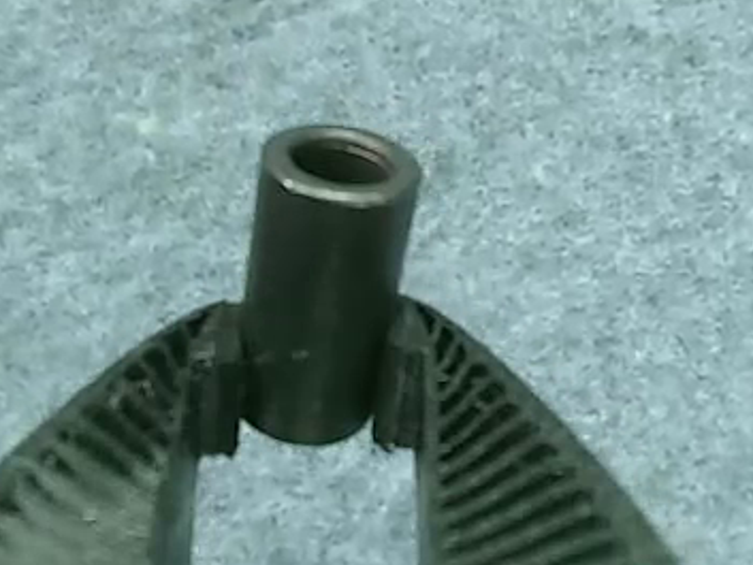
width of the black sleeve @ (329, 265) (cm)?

1.8 cm

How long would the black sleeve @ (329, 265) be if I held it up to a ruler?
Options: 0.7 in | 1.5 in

1.5 in

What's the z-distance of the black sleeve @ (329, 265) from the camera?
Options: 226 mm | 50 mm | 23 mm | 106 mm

106 mm

